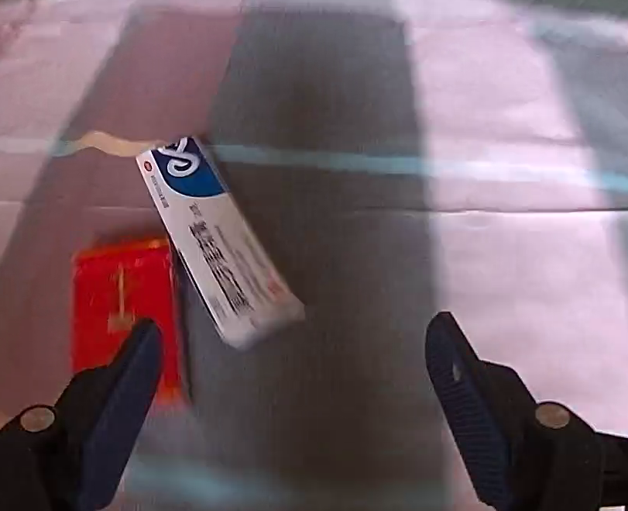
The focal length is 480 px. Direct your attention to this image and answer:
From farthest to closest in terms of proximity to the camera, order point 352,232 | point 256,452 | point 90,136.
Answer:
point 90,136 > point 352,232 > point 256,452

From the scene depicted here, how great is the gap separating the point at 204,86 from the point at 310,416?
260mm

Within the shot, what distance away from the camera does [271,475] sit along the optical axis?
20.6 cm

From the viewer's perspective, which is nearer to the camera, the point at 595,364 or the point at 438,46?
the point at 595,364

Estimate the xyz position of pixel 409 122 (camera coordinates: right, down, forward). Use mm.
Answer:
(69, -95, 329)

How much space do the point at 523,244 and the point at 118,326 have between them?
0.235 meters

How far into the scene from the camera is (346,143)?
0.317 meters

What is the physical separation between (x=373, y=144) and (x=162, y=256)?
0.529ft

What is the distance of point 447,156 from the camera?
31.2cm

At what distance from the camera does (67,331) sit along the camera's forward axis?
9.41 inches

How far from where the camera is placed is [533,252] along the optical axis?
27.2cm

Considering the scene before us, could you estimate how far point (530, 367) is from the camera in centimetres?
23.4

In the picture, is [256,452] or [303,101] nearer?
[256,452]

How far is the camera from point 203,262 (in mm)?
242

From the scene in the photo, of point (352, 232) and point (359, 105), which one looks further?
point (359, 105)

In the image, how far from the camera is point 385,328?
0.247 meters

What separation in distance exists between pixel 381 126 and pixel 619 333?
0.701ft

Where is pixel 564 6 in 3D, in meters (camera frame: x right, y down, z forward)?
(0.300, -0.282, 0.448)

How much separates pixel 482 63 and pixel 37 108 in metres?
0.384

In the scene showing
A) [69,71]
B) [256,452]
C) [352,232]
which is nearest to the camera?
[256,452]

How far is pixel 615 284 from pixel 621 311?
19 millimetres

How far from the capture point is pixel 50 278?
25.6 cm

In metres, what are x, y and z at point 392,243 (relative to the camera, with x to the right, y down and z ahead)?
(0.045, -0.006, 0.275)
